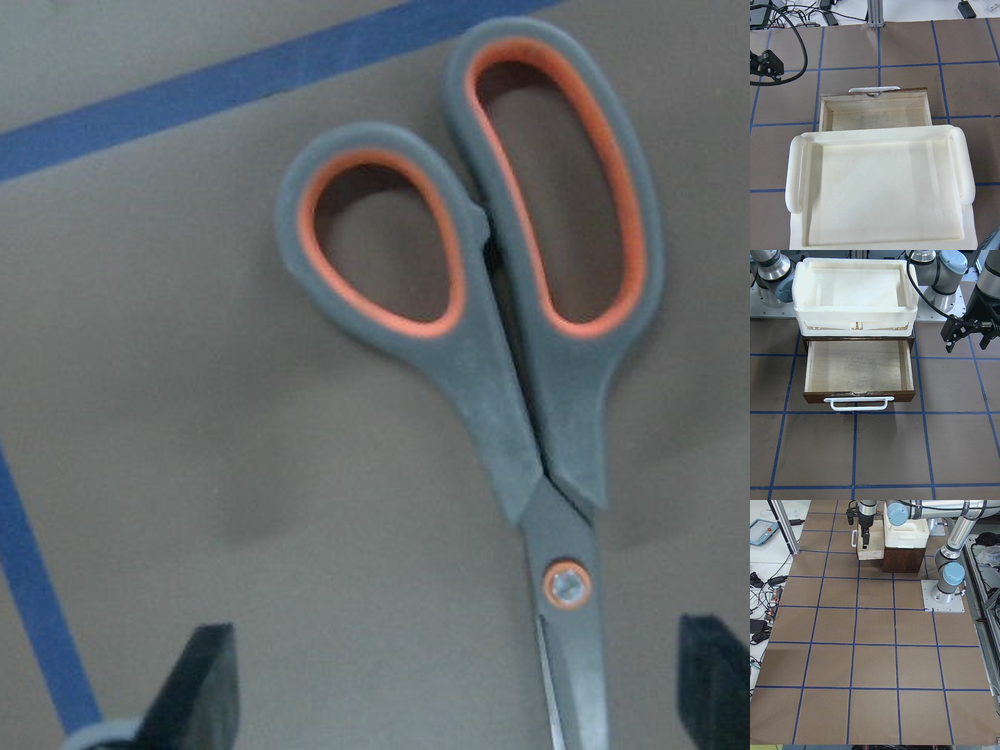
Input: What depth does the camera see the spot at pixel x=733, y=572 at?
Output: 6.9 inches
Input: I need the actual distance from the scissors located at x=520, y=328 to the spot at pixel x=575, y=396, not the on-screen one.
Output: 0.8 inches
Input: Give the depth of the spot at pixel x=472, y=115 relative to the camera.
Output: 6.2 inches
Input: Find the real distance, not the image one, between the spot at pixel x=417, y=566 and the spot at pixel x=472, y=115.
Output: 4.2 inches
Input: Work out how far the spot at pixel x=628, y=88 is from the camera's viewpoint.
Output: 6.5 inches
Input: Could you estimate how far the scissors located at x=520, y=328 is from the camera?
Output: 6.4 inches
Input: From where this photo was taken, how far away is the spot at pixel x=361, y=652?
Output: 7.1 inches
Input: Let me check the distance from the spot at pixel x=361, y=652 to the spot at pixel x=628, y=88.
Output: 5.9 inches
